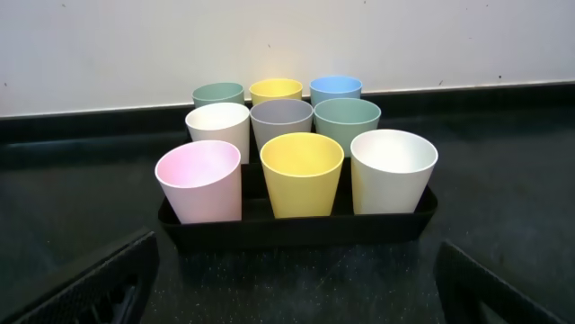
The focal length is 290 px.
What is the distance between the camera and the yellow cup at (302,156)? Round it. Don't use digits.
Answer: thirty centimetres
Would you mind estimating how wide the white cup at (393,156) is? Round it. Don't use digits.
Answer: seven centimetres
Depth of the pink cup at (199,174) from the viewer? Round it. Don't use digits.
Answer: thirty centimetres
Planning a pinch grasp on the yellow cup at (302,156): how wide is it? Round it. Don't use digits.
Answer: six centimetres
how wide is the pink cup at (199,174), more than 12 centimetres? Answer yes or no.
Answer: no
